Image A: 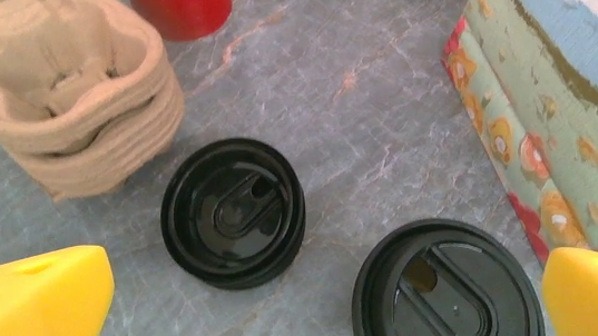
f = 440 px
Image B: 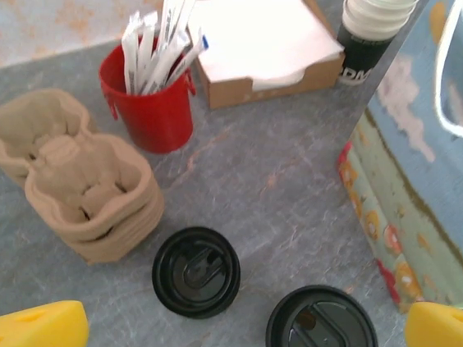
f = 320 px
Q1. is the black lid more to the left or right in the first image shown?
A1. Right

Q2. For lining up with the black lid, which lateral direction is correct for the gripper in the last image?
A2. Right

